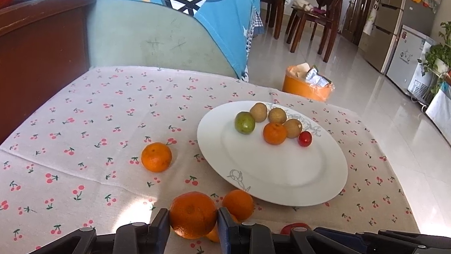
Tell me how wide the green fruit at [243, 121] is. 2.8 cm
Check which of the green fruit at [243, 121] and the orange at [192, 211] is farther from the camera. the green fruit
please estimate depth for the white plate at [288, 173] 26.7 cm
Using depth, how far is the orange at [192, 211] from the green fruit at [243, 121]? 19.4 cm
